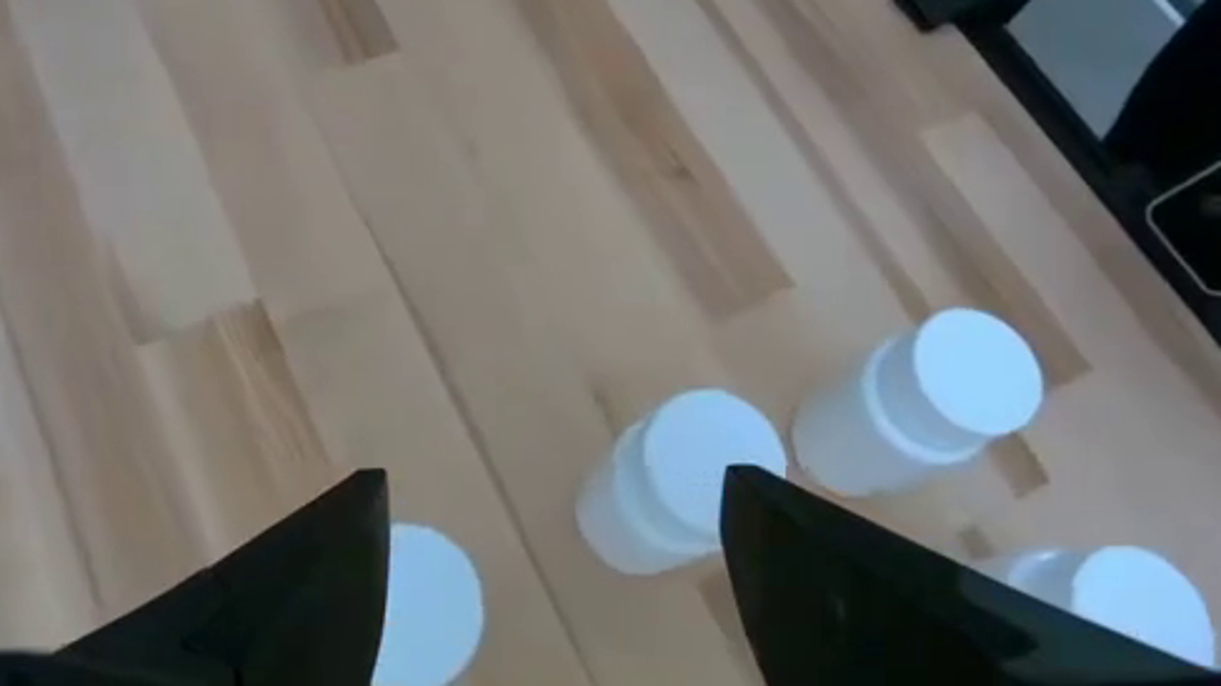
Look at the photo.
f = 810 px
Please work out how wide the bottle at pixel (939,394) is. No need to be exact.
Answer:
4 cm
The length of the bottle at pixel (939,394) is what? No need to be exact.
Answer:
8 cm
